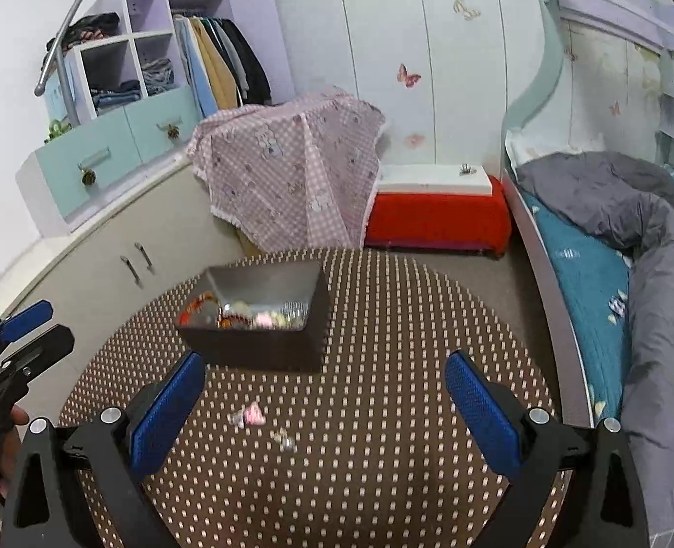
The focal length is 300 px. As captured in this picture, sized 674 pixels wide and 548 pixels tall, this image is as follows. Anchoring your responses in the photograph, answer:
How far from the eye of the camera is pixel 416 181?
4.358ft

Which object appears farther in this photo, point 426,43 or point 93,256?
point 426,43

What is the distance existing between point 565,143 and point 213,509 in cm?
184.0

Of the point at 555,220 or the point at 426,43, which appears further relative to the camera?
the point at 426,43

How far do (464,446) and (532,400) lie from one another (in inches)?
3.02

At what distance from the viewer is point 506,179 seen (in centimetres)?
127.9

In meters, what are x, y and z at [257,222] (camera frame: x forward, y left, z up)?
(1.127, 0.305, 0.200)

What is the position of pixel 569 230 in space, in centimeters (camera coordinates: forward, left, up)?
(79.9, -79.9, 14.3)

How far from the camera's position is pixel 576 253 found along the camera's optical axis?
717 millimetres

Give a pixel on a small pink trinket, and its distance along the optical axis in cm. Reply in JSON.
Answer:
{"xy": [249, 415], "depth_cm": 24.1}

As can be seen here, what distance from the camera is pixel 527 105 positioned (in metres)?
1.101

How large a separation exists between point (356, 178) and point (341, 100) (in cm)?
34.3

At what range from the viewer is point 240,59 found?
1.117 meters

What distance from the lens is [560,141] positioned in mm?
1138

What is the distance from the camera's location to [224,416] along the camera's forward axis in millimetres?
246

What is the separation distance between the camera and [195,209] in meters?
1.013

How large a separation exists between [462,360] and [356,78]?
1585 mm

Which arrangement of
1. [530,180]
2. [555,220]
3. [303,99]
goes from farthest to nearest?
[303,99], [530,180], [555,220]
